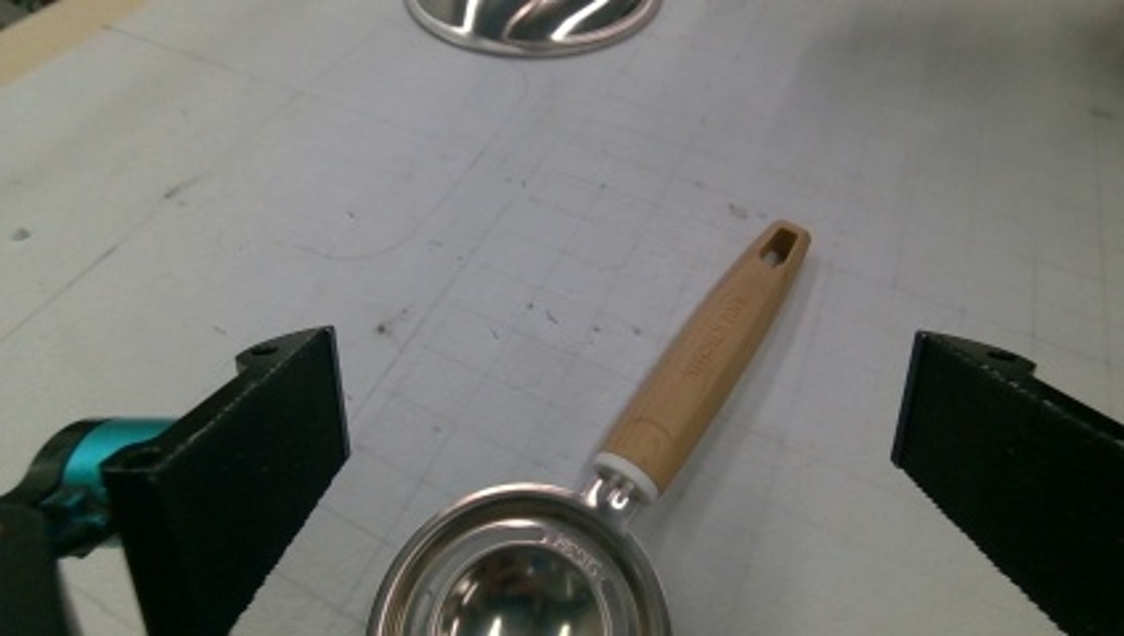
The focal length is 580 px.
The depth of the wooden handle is 0.164 m.
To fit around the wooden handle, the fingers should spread 0.023 m.
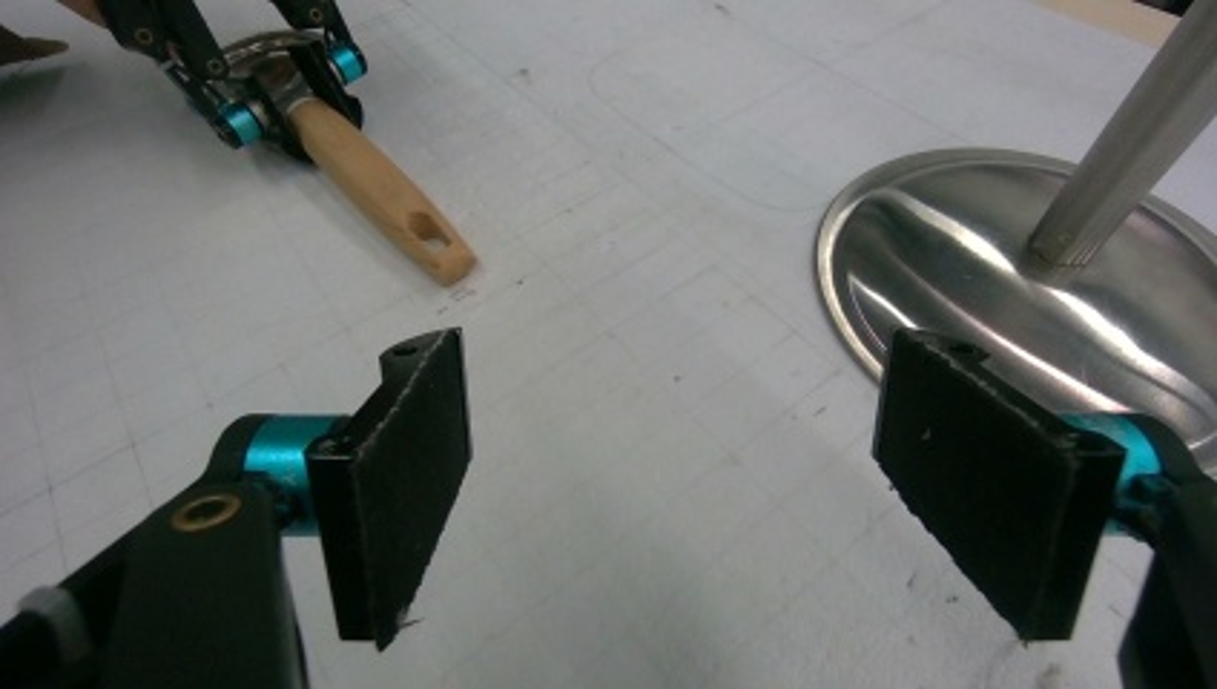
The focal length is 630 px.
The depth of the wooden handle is 0.236 m.
